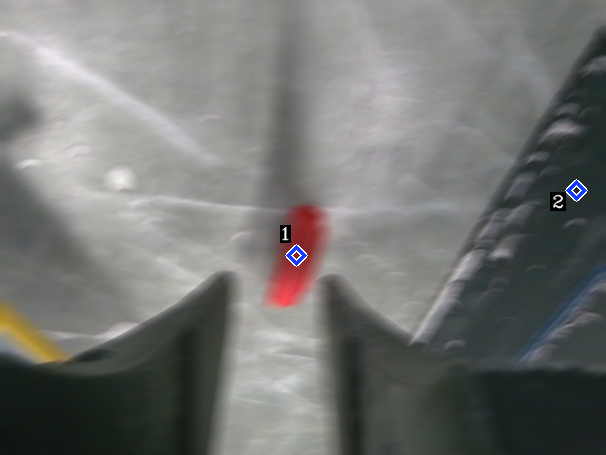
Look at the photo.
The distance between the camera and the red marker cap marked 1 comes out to fifteen centimetres.
